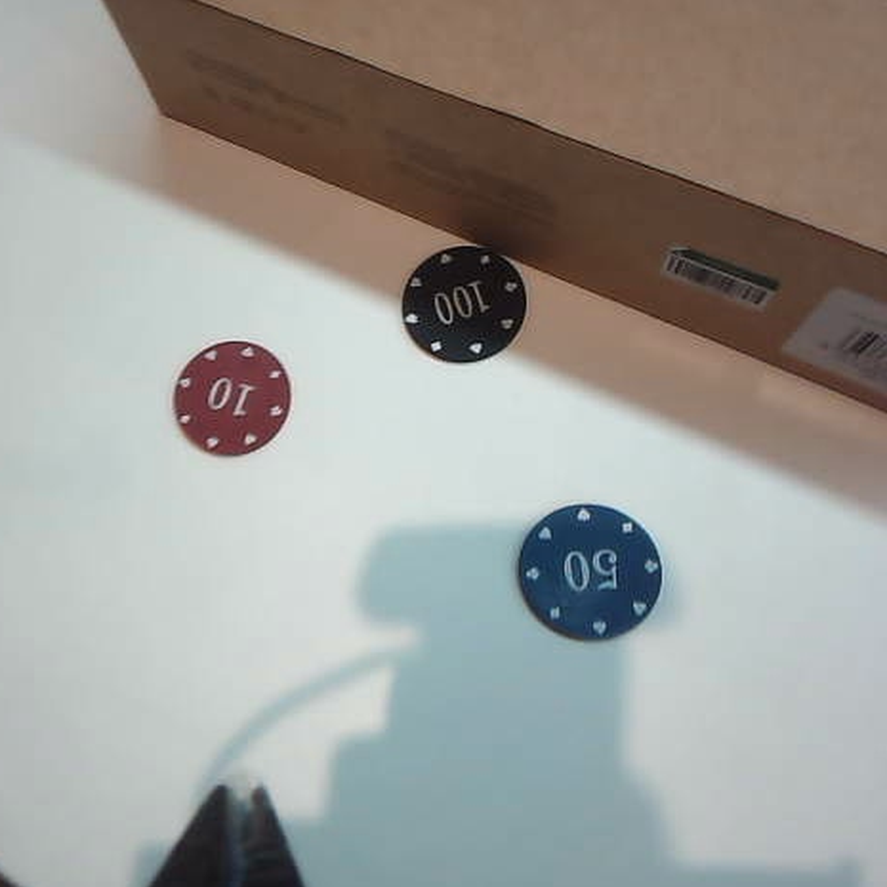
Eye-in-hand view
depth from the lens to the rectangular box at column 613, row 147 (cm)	20.5
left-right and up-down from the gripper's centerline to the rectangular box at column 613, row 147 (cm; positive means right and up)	+7.5, +3.5
